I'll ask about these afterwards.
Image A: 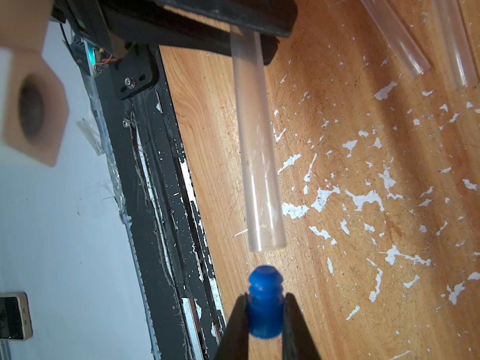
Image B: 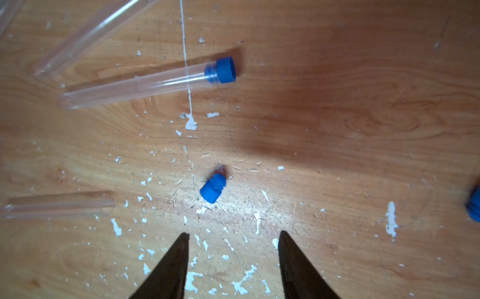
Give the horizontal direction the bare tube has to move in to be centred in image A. left
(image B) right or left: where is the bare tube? left
